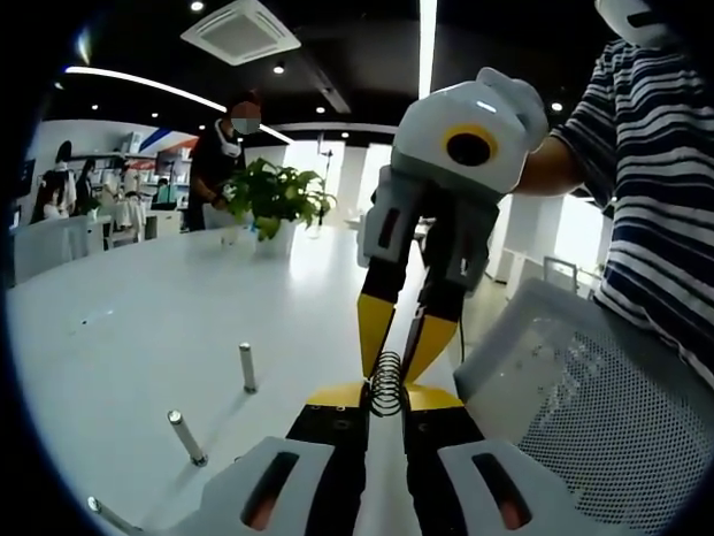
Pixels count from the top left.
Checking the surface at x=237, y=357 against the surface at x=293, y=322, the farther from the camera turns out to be the surface at x=293, y=322.
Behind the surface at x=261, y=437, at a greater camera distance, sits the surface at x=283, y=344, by 15.4 cm.
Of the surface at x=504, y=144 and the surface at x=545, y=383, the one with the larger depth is the surface at x=545, y=383.
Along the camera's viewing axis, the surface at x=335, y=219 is 430.5 cm out.
